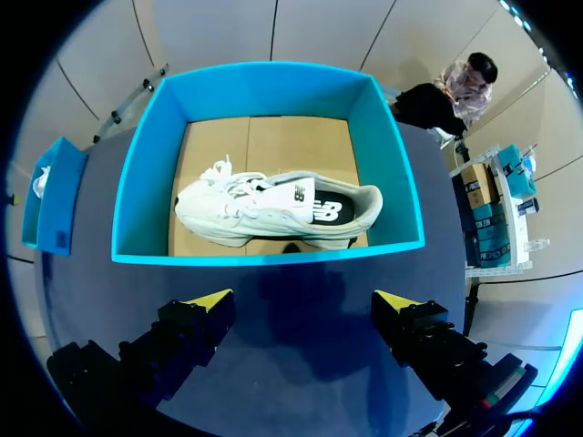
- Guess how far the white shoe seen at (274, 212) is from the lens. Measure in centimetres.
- About 20.1 centimetres.
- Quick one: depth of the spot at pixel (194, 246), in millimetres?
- About 279 millimetres.
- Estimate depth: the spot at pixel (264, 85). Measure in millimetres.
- About 265 millimetres.
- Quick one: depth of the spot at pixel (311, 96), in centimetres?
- About 30.5 centimetres.
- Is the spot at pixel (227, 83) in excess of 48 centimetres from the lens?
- No.
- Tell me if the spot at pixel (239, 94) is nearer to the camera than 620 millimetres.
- Yes.
